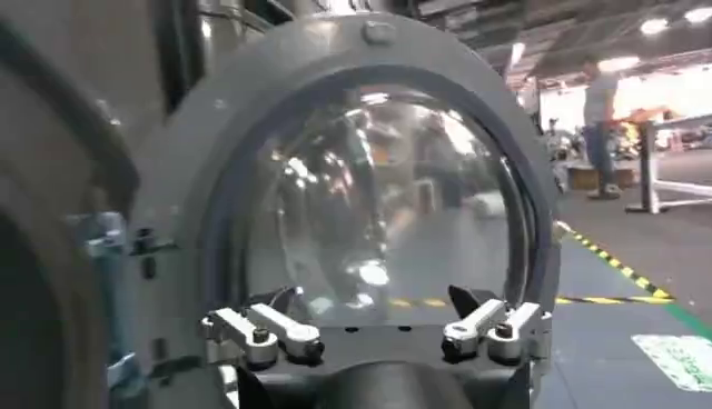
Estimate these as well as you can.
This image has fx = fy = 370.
deeper of the surface at (659, 307) and the surface at (573, 350): surface at (659, 307)
the surface at (603, 359) depth value (m): 1.1
spatial distance the surface at (673, 327) to the surface at (648, 163) (m): 3.1
point-to-point distance the surface at (603, 359)–the surface at (573, 350) (m): 0.1
